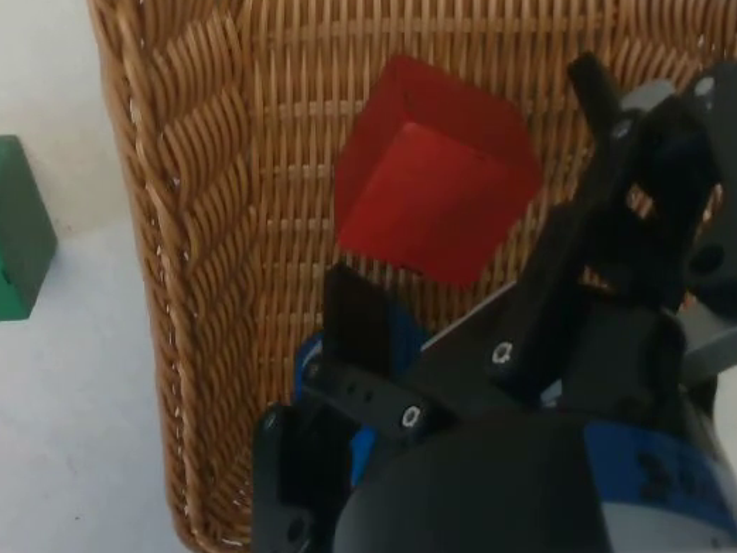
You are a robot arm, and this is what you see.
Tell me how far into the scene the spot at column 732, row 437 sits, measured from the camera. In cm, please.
It's roughly 44.4 centimetres from the lens.
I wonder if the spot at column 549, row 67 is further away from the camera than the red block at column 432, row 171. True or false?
true
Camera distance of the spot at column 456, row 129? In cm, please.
Roughly 26.4 centimetres from the viewpoint.
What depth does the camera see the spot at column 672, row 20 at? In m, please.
Roughly 0.278 metres from the viewpoint.
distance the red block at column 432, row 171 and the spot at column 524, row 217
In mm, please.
Straight line: 91 millimetres.
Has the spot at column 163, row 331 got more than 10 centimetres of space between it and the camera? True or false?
true
